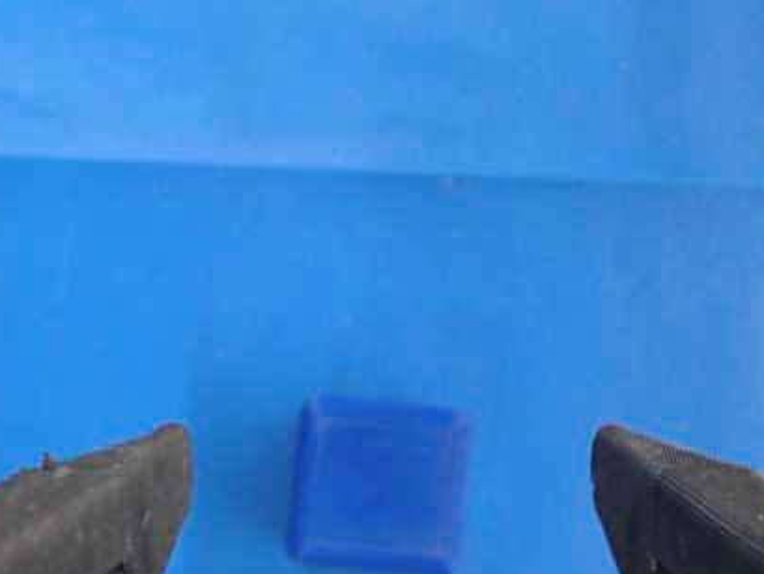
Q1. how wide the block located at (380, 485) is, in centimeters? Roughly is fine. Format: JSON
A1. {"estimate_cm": 4}

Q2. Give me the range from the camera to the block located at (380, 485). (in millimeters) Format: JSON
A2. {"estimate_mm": 264}

